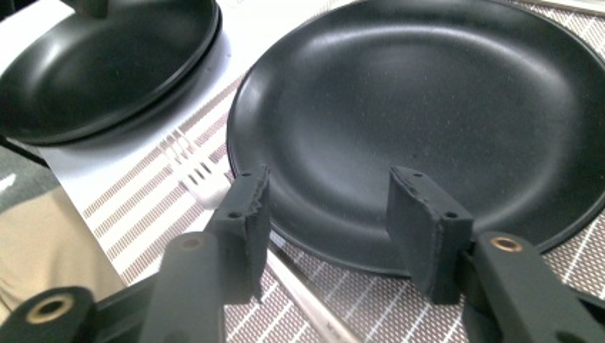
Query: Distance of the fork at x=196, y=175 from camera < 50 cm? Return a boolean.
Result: true
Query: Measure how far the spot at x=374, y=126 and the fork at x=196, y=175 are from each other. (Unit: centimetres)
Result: about 12.5 cm
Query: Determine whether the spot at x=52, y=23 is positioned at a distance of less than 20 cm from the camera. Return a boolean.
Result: false
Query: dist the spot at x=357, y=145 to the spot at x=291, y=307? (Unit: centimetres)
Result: about 10.0 cm
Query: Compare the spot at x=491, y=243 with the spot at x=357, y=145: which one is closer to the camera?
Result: the spot at x=491, y=243
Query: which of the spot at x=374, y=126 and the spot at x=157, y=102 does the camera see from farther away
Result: the spot at x=157, y=102
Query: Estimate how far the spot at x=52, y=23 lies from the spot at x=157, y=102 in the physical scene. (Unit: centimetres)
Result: about 33.2 cm
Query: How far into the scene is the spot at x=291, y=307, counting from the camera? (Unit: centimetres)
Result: about 15.6 cm
